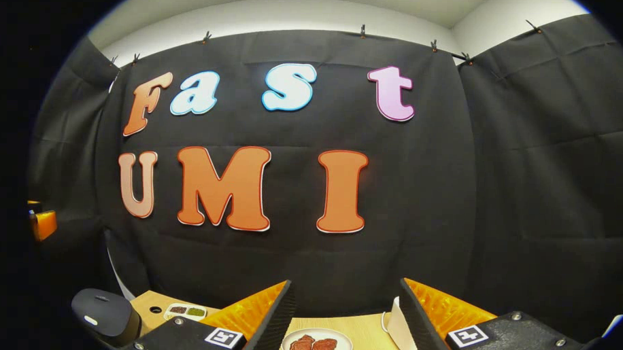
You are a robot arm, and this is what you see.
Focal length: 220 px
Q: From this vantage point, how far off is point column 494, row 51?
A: Roughly 57.9 cm.
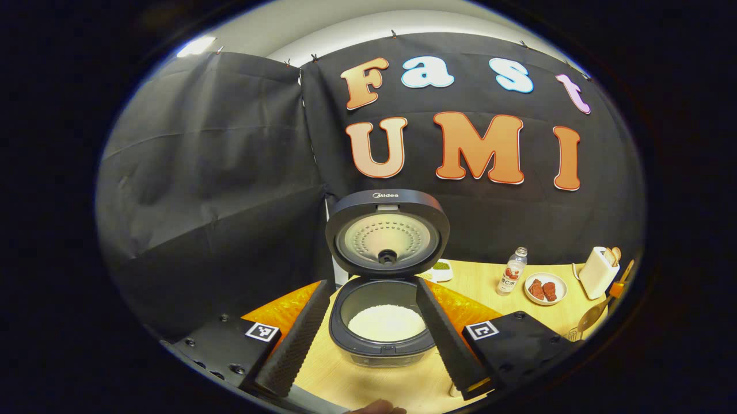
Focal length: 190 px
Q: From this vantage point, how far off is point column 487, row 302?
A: Roughly 42.3 cm.
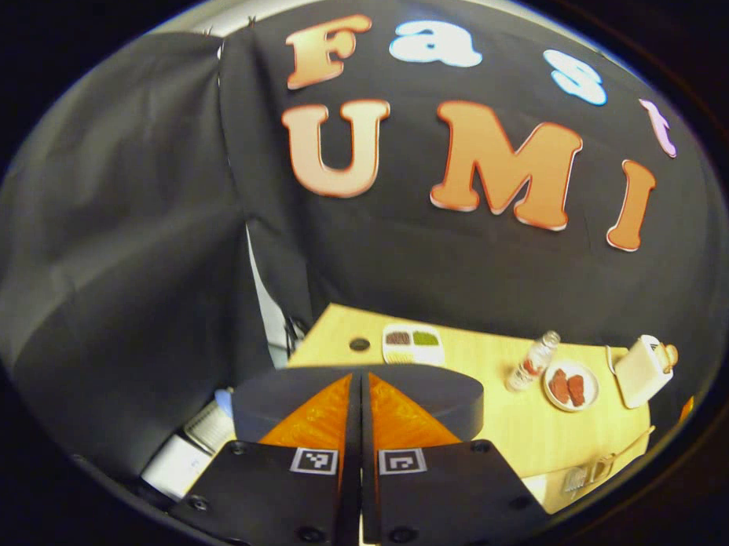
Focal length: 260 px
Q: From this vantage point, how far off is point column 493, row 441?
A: Roughly 34.1 cm.
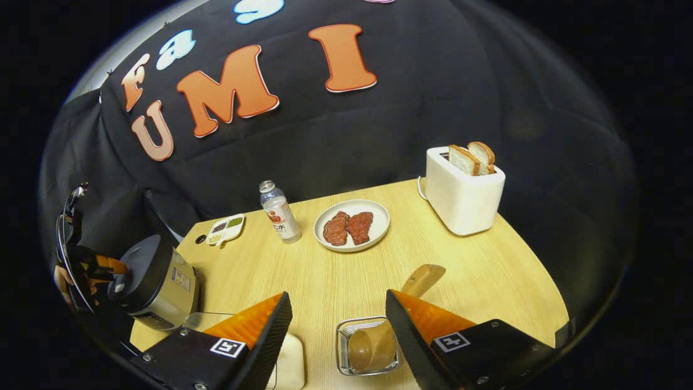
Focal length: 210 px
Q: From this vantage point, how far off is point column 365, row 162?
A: Roughly 71.8 cm.
